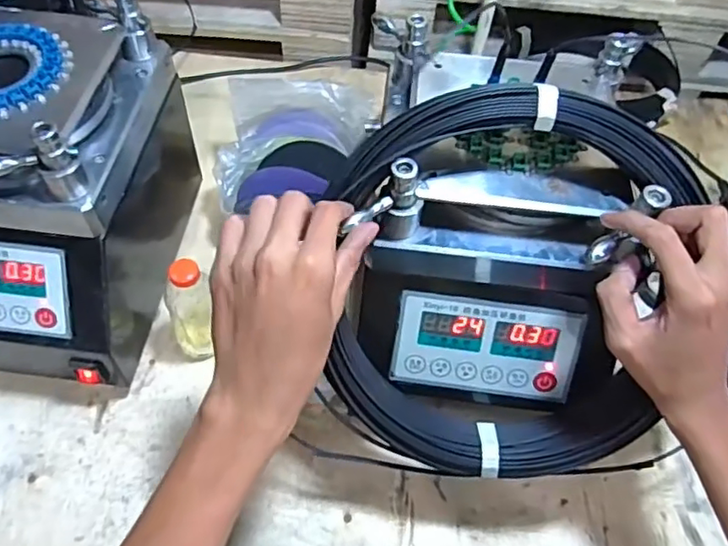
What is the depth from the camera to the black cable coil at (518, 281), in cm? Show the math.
Edges: (516, 83), (516, 478)
True size across the line of sight ≈ 30.6 cm
Apparent size = 478 - 83 = 395 px
Focal length ≈ 600 px
Depth = focal length * true size / apparent size = 600 * 30.6 / 395 = 46.5 cm
